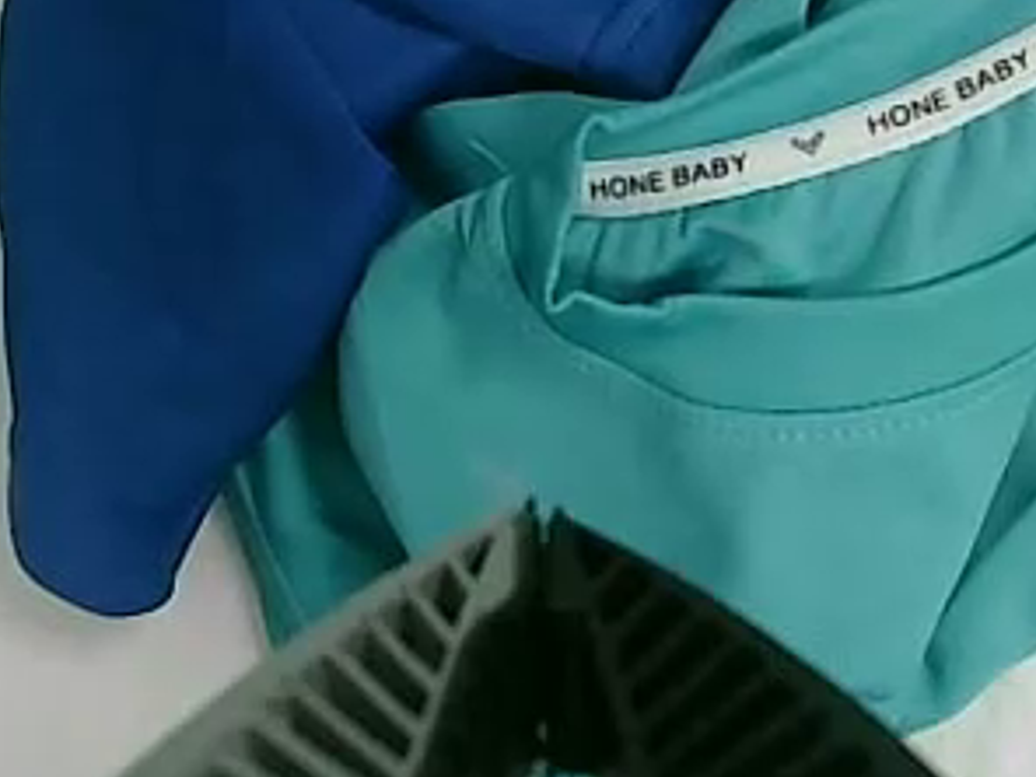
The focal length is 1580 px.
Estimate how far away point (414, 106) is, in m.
0.297
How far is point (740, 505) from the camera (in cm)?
26.0
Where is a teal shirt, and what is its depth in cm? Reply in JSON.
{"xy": [904, 330], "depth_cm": 25.8}
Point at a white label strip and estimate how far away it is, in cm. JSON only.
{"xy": [929, 106], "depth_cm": 25.8}
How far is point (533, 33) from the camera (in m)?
0.289
